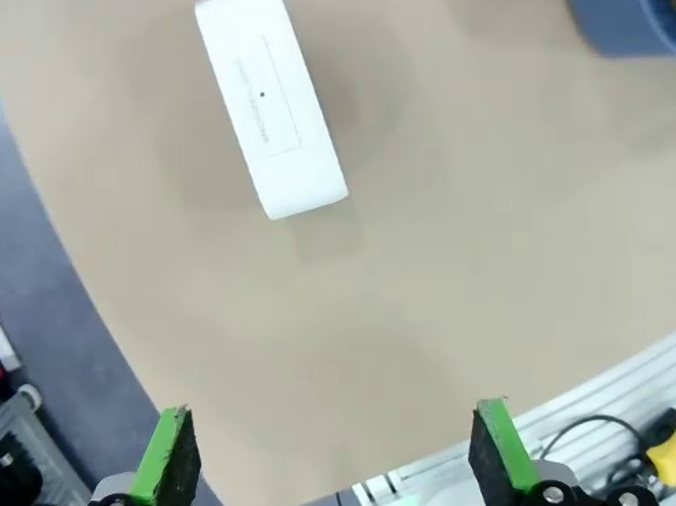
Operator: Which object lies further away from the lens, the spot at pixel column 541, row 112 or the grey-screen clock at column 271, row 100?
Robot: Between the spot at pixel column 541, row 112 and the grey-screen clock at column 271, row 100, the greater distance from the camera belongs to the spot at pixel column 541, row 112.
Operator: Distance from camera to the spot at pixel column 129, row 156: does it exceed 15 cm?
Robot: Yes.
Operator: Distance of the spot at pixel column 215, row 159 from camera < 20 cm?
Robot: No.
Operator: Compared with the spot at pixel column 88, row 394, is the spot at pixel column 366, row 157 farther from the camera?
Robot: No.
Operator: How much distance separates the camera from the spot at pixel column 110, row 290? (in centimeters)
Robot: The camera sees the spot at pixel column 110, row 290 at a depth of 34 cm.
